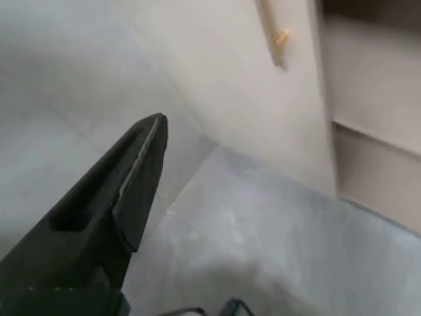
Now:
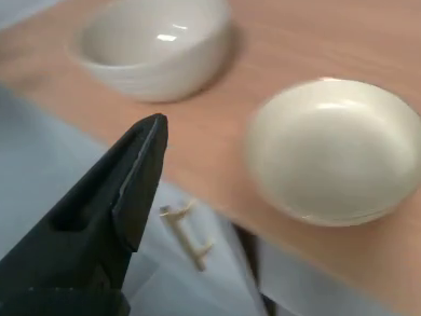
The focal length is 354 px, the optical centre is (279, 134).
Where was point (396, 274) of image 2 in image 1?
out of view
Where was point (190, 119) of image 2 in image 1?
out of view
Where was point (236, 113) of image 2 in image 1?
out of view
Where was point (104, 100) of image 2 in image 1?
out of view
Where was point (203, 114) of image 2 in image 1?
out of view
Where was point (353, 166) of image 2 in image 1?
out of view
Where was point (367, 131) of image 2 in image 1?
out of view
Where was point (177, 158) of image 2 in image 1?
out of view
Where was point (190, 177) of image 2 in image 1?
out of view
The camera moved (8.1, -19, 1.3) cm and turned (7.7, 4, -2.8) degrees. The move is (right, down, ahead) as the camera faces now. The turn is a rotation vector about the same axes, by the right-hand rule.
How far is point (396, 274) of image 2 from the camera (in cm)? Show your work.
Match in image 1: out of view, so can't triangulate
Depth by eye ≈ 22.2 cm
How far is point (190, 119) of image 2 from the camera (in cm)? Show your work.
Match in image 1: out of view, so can't triangulate
Depth by eye ≈ 33.4 cm
